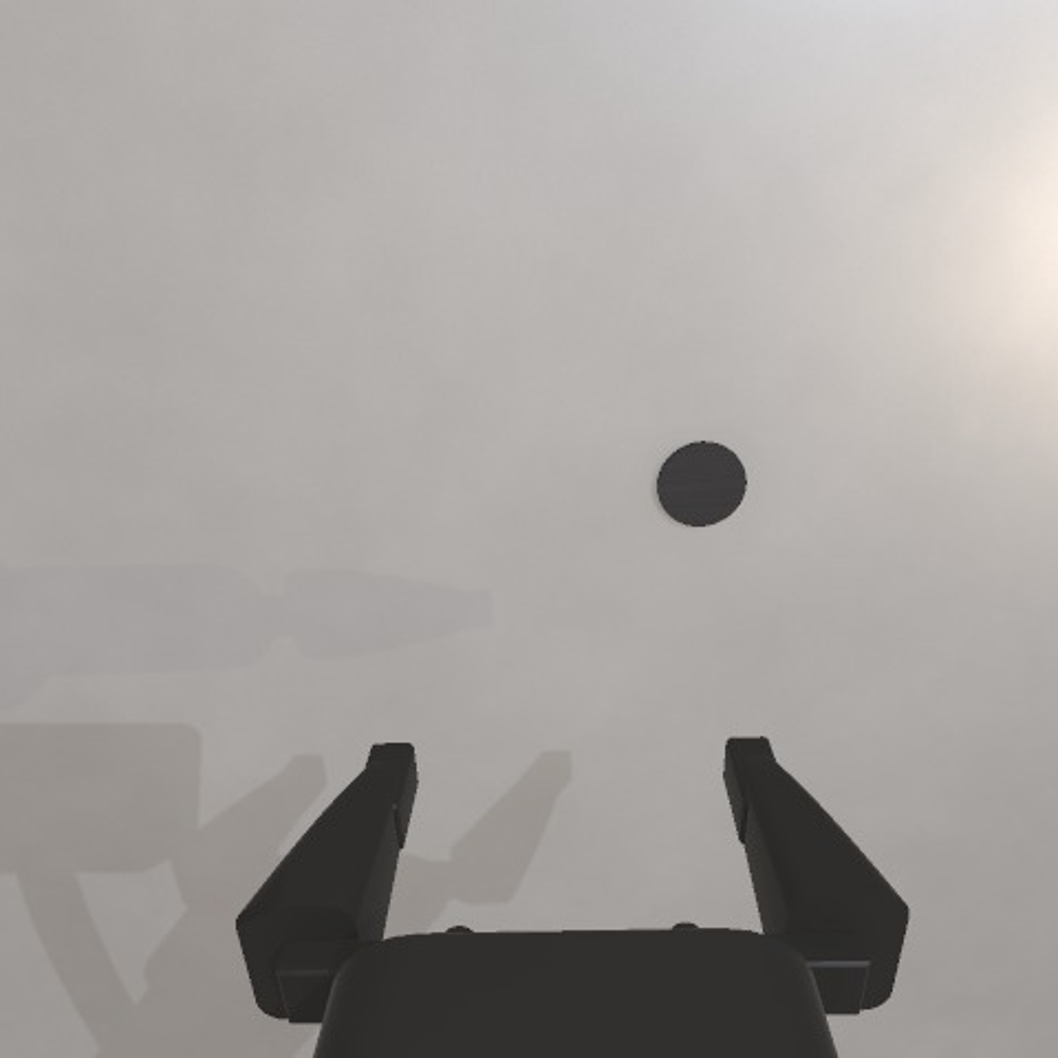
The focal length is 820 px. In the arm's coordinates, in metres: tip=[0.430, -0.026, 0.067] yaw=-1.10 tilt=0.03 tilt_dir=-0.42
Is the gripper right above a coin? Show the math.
Coin: pixel (702, 483)
Where the gripper would land: (563, 610)
Offset right in the image ≈ 0.039 m
Offset up in the image ≈ 0.039 m
Image right, in the arm's axes = (cos(yaw), sin(yaw)) = (cos(-1.10), sin(-1.10)) = (0.454, -0.891)
Image up, in the arm's axes = (-sin(yaw), cos(yaw)) = (0.891, 0.454)
Move = offset right · image right + offset up · image up = 0.039 · (0.454, -0.891) + 0.039 · (0.891, 0.454) = (0.052, -0.017) m
Target = tip + move = (0.430, -0.026) + (0.052, -0.017) = (0.482, -0.043) m
Length of the move = √(0.052² + (-0.017)²) = 0.055 m
Lined up (within 0.02 m)? 0.055 ≥ 0.02, so no
